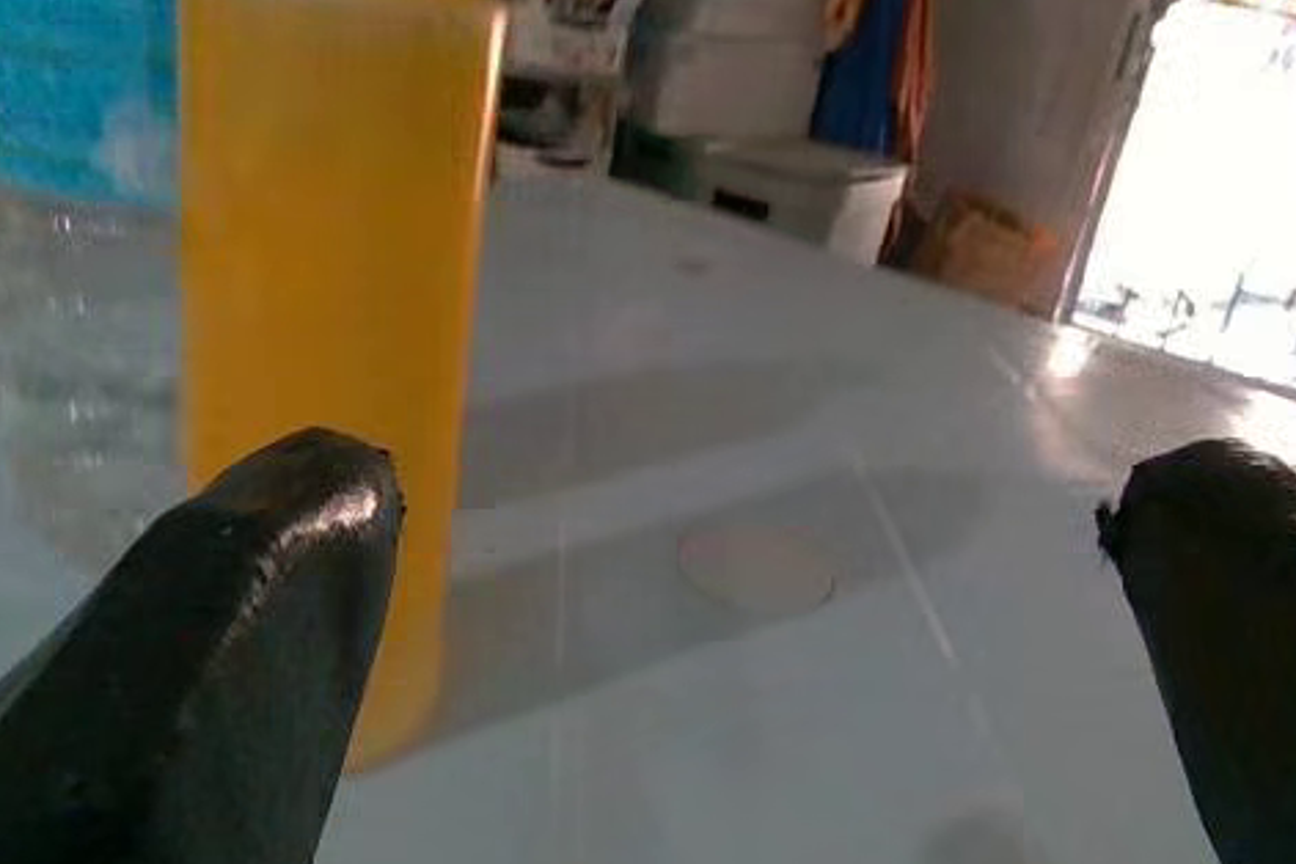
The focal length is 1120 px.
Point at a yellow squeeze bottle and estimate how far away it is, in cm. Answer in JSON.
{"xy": [337, 48], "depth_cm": 15.8}
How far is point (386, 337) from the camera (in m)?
0.18
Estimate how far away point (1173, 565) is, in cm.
9.2
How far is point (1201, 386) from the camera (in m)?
0.56
